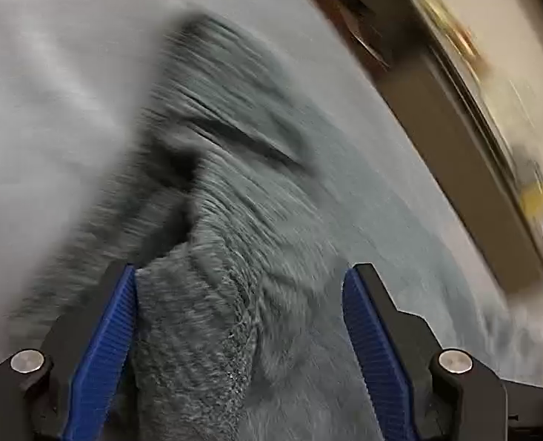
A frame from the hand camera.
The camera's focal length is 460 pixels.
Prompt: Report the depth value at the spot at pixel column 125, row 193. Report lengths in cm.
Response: Estimated at 17.0 centimeters.

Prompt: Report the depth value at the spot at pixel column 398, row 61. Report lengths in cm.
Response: Estimated at 139.2 centimeters.

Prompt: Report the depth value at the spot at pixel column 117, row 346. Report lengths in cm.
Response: Estimated at 9.9 centimeters.

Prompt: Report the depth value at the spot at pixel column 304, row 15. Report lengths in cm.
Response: Estimated at 39.3 centimeters.

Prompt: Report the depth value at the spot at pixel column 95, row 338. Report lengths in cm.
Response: Estimated at 8.7 centimeters.

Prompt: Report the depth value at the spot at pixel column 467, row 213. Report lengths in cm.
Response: Estimated at 160.6 centimeters.

